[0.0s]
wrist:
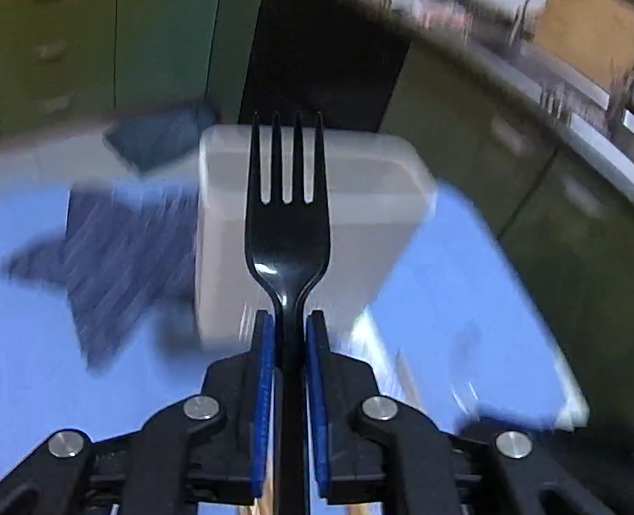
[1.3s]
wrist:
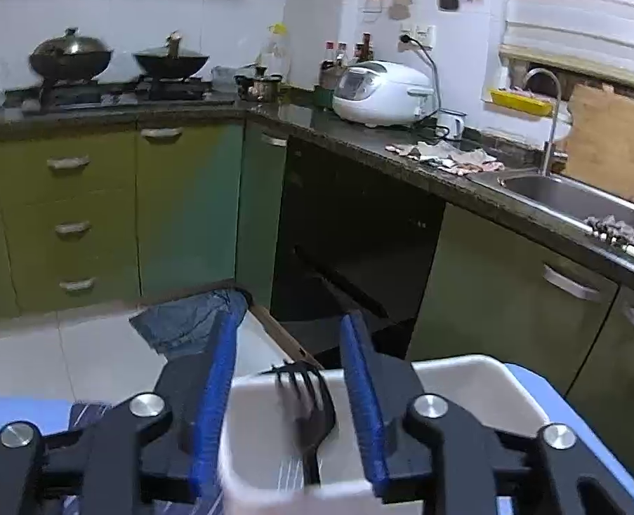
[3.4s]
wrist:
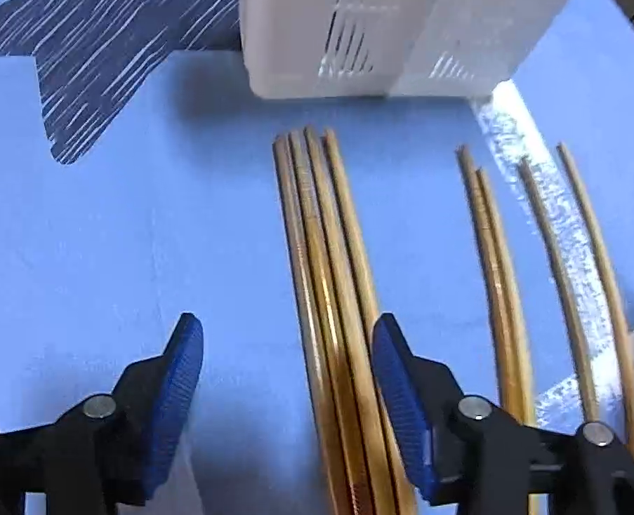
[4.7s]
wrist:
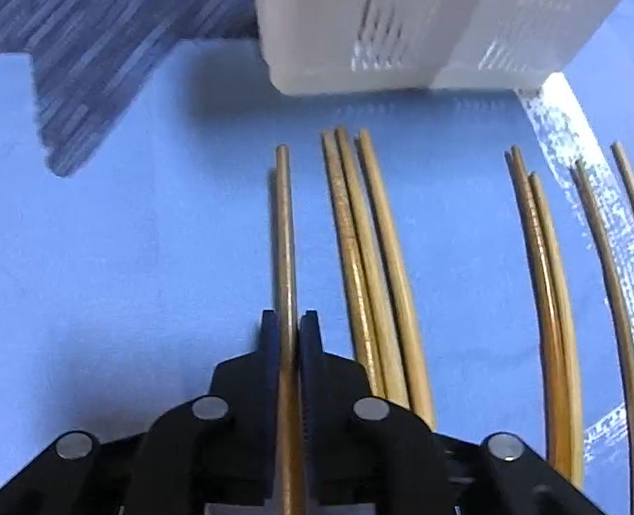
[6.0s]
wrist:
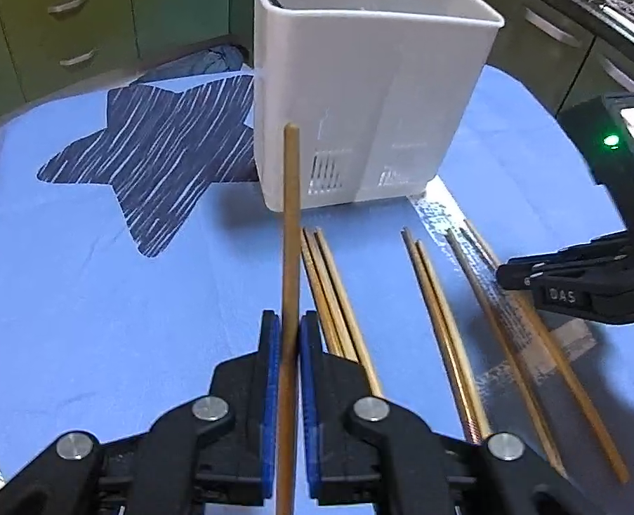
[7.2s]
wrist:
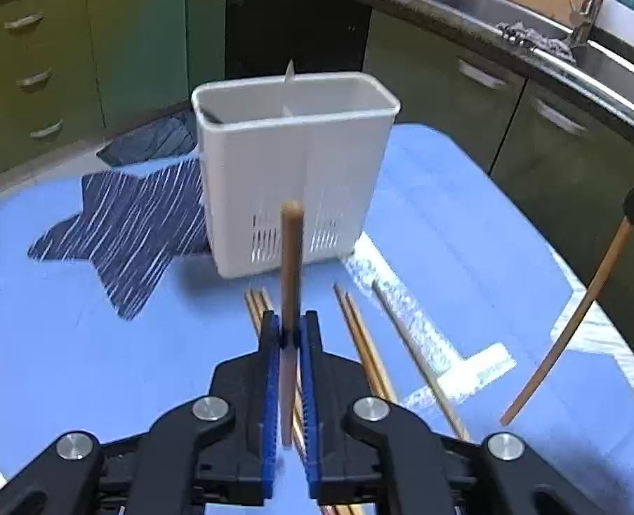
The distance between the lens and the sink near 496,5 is 96.0 cm.
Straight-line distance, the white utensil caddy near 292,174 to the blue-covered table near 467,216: 25.3 cm.
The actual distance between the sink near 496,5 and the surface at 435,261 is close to 94.5 cm.
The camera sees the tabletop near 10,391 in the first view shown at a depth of 25.4 cm.
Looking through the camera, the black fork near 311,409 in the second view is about 18.4 cm away.
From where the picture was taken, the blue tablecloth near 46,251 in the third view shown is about 15.1 cm away.
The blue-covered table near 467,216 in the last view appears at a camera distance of 47.2 cm.
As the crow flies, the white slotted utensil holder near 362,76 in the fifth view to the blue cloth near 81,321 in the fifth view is 22.6 cm.
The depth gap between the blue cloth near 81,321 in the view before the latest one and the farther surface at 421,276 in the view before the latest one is 5.2 cm.
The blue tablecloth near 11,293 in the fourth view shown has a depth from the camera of 13.2 cm.
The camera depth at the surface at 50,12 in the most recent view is 105.5 cm.
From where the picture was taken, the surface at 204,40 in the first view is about 149.3 cm away.
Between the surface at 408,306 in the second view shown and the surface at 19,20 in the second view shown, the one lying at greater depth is the surface at 19,20 in the second view shown.
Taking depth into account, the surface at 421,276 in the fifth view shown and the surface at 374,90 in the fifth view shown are 13.1 cm apart.
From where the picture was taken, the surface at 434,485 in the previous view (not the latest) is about 6.3 cm away.
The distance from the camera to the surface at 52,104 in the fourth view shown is 15.2 cm.
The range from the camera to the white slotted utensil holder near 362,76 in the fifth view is 22.2 cm.
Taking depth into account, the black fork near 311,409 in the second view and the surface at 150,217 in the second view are 139.7 cm apart.
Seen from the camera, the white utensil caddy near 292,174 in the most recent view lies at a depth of 30.7 cm.
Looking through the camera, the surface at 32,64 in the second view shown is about 113.3 cm away.
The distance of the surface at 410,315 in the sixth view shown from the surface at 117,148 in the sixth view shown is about 160.0 cm.
